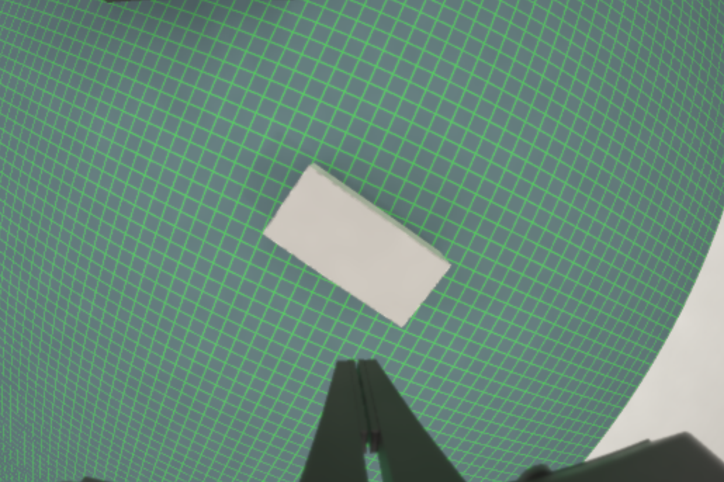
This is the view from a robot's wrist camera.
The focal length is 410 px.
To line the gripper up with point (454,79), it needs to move 62mm right.
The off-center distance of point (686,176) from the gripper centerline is 229mm right.
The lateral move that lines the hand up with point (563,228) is 129mm right.
